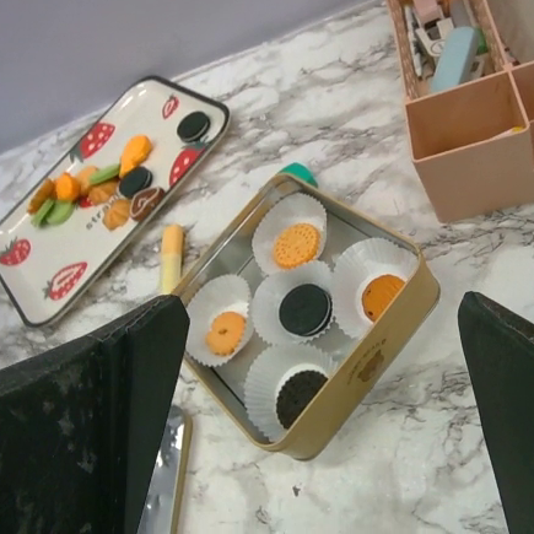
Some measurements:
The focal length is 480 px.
Best lateral move for the gripper to line up with the black cookie seen at (306, 307): left.
To line up with the orange cookie seen at (383, 289), the gripper should sidestep right.
